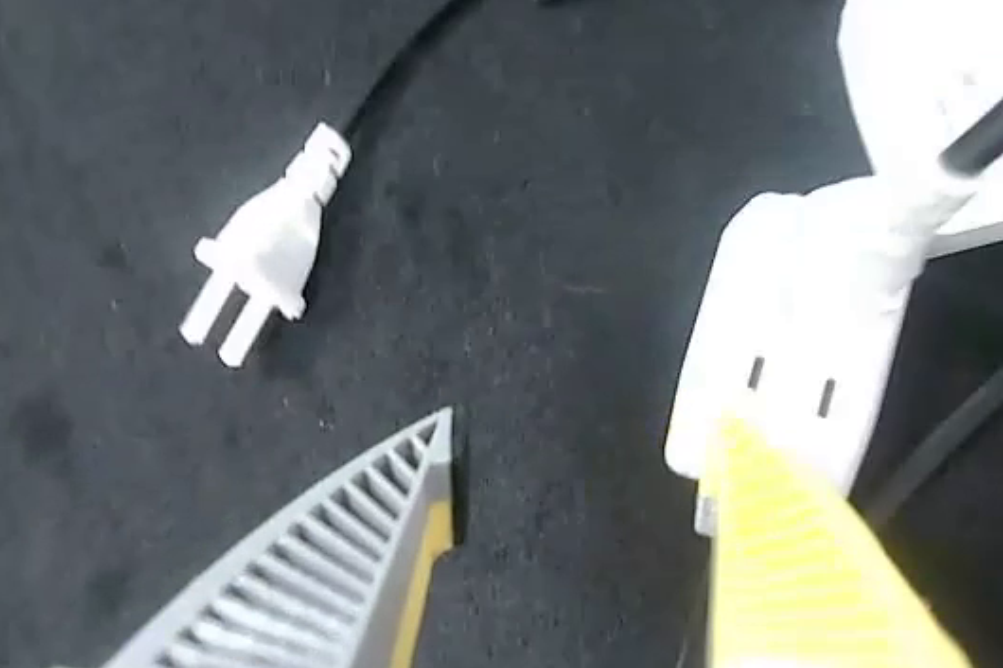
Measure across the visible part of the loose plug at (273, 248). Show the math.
Physical size ≈ 2.0 cm
Endpoints: (237, 212), (306, 282)
Size in the image = √((306 − 237)² + (282 − 212)²) = 98 px
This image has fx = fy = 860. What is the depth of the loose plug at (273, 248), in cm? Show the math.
Distance from the camera = focal length × physical size / size in the image = 860 × 2.0 / 98 = 17.6 cm
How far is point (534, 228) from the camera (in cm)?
17.2
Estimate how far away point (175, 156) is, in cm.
19.5
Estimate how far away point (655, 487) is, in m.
0.16
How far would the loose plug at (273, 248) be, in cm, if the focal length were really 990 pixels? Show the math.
Distance from the camera = focal length × physical size / size in the image = 990 × 2.0 / 98 = 20.2 cm
